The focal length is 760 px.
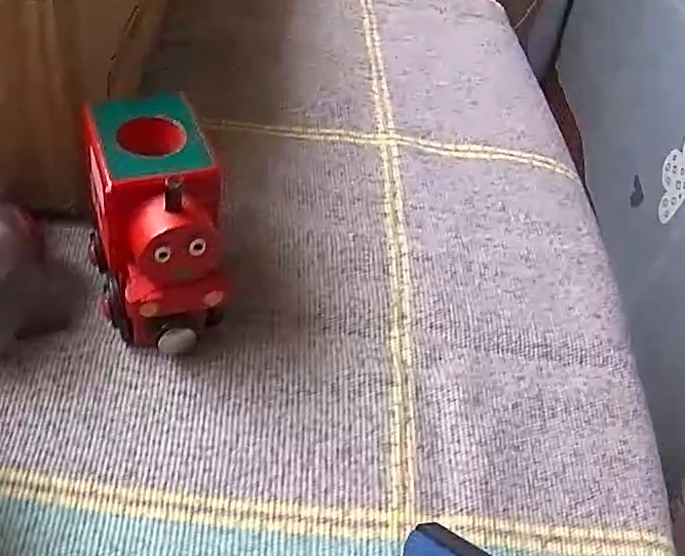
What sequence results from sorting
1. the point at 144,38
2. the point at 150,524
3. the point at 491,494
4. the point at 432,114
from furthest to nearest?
1. the point at 432,114
2. the point at 144,38
3. the point at 491,494
4. the point at 150,524

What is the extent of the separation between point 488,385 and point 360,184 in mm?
89

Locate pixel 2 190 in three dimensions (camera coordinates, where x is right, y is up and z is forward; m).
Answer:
(-0.100, 0.028, 0.212)

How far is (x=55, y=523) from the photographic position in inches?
6.14

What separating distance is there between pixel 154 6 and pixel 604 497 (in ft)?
0.79

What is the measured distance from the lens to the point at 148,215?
0.17 meters

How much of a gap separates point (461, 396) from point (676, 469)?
1.935 feet

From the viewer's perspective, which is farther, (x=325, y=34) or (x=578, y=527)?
(x=325, y=34)

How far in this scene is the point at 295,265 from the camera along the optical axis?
0.745 feet

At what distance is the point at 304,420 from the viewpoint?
0.19 meters

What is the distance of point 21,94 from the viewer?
19.0 cm

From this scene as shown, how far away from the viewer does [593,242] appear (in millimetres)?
261

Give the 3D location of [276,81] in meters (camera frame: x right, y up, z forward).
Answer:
(-0.024, 0.080, 0.304)

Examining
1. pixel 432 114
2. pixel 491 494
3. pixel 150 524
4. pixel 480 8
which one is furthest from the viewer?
pixel 480 8

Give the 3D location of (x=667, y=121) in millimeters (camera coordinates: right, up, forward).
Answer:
(387, 185, 831)

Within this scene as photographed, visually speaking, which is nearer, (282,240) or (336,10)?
(282,240)

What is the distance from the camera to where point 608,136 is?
99.2 cm

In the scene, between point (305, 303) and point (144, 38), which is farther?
point (144, 38)

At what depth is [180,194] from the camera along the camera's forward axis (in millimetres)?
172

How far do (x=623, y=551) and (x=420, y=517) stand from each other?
0.181 feet

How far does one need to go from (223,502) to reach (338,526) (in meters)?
0.03

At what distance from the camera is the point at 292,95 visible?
0.30 metres
